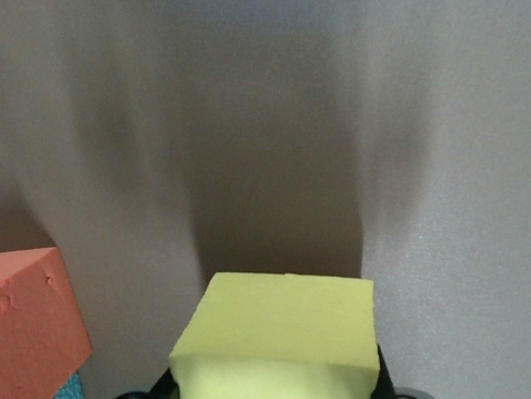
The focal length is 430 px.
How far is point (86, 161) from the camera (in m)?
0.189
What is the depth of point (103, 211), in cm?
19.5
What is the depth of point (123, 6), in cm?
16.7
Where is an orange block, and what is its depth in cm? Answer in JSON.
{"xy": [19, 335], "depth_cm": 17.5}
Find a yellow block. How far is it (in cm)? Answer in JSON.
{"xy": [276, 353], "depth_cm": 12.5}
